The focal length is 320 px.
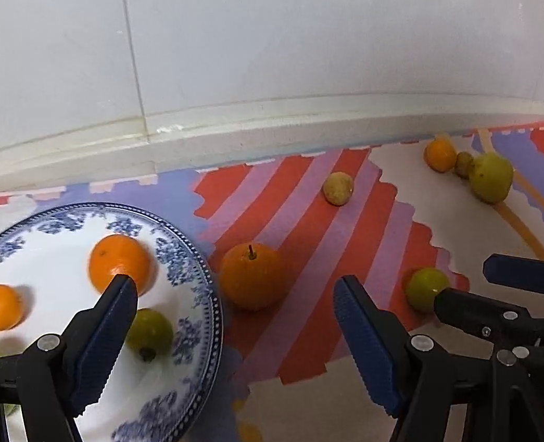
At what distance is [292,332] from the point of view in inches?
7.17

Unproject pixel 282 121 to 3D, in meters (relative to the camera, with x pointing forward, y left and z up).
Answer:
(0.282, -0.011, 0.090)

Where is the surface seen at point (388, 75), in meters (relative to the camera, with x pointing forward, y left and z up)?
(0.288, -0.122, 0.144)

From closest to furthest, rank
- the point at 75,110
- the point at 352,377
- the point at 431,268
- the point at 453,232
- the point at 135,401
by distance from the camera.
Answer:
the point at 135,401 < the point at 352,377 < the point at 431,268 < the point at 75,110 < the point at 453,232

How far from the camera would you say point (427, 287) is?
18.1 centimetres

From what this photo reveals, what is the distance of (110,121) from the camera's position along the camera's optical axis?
23.9 centimetres

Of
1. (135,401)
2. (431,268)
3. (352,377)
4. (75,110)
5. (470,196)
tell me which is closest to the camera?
(135,401)

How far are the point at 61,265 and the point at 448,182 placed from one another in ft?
1.176

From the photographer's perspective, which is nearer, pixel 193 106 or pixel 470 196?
pixel 193 106

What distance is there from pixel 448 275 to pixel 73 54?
1.095 feet

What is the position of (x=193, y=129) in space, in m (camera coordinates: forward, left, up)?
(0.266, 0.067, 0.079)

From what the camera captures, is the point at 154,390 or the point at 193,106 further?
the point at 193,106

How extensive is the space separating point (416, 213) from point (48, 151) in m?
0.332

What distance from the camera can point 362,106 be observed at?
30.3 centimetres

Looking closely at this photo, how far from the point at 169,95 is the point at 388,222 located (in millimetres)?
209

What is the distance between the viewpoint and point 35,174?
0.750 ft

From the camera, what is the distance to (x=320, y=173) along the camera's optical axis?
28.9cm

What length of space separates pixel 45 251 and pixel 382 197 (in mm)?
286

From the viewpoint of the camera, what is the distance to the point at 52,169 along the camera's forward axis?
23.3 centimetres

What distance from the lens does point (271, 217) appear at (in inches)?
9.92

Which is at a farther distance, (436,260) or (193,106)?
(193,106)

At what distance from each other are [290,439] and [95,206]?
0.722 feet

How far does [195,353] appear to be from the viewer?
158 mm
